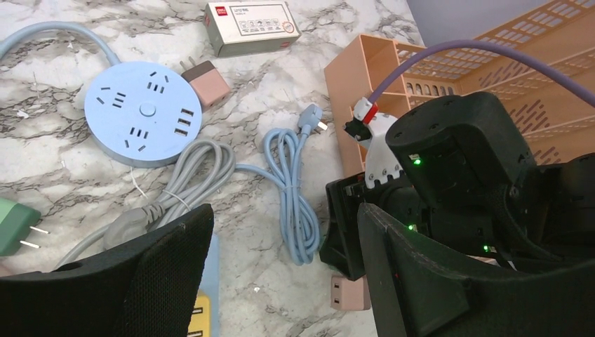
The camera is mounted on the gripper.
- Where the round blue socket is the reference, is the green USB charger plug right or left of it in the photo?
- Left
- Does the round blue socket measure under 5 cm across? Write 1 for yes and 0 for no.
- 0
- Where is the green USB charger plug relative to the light blue power strip in the image, left or right?
- Left
